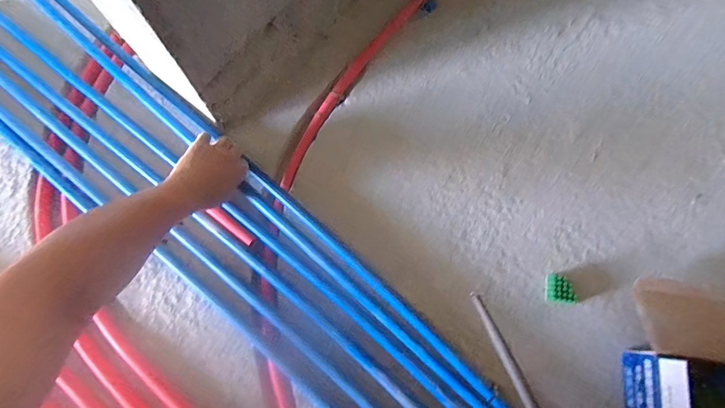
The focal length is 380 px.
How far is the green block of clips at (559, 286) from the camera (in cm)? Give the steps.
Opposite edges: (545, 295), (576, 295)
Actual size ≈ 4.8 cm
Size in pixels = 576 - 545 = 31 px
Depth = focal length · actual size / size in pixels = 380 · 4.8 / 31 = 58.8 cm
